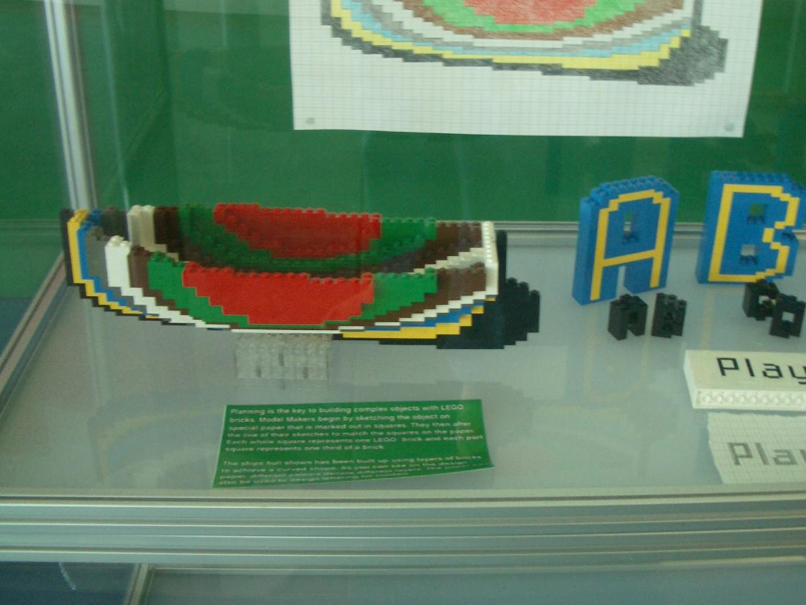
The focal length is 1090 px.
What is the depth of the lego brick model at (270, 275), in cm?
75.5
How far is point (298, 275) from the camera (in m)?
0.704
